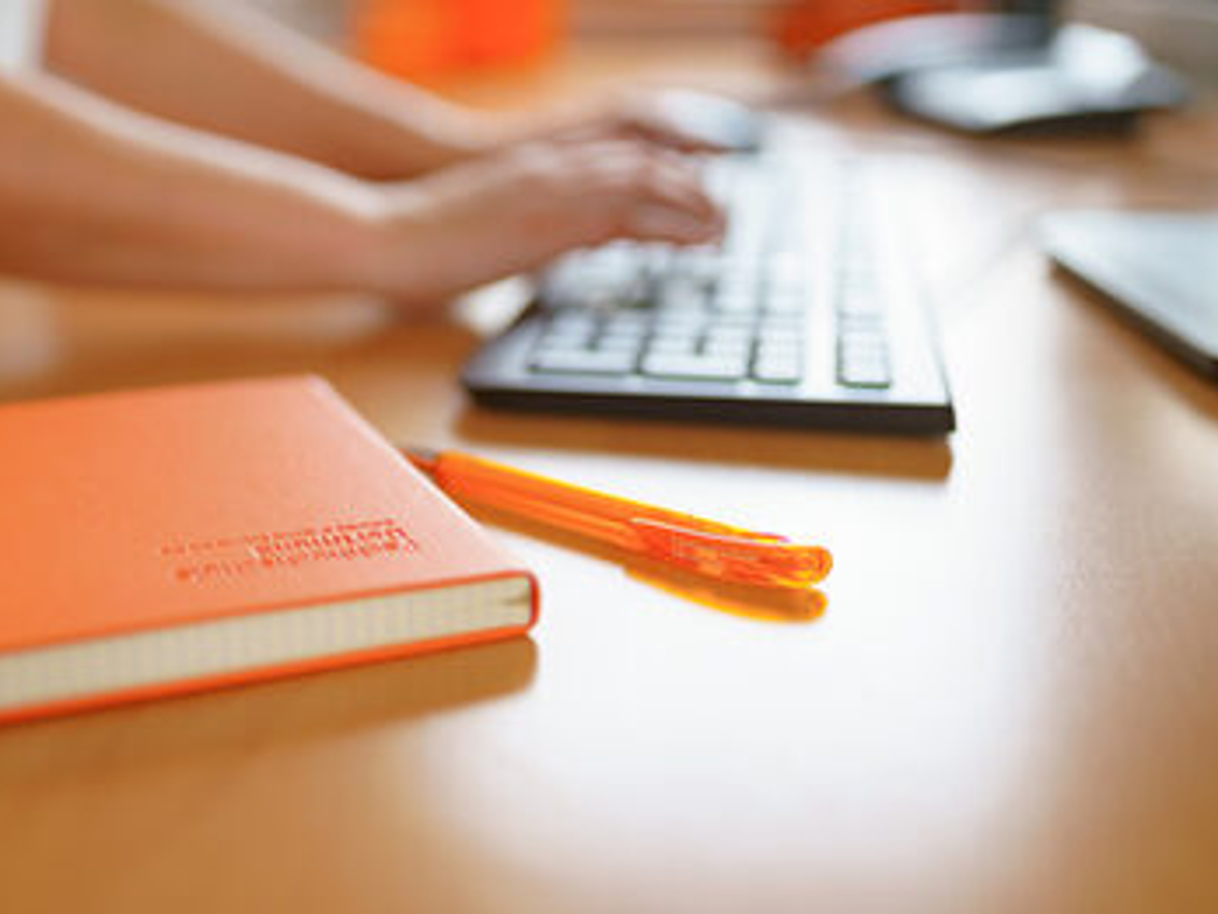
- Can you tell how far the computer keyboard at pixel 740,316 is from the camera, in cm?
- 66.6 centimeters
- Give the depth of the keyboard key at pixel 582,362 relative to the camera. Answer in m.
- 0.632 meters
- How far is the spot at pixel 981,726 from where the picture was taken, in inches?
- 18.0 inches
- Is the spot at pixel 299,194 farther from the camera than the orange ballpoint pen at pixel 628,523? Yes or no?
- yes
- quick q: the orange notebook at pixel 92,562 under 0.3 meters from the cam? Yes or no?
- no
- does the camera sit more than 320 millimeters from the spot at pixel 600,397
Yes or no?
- yes
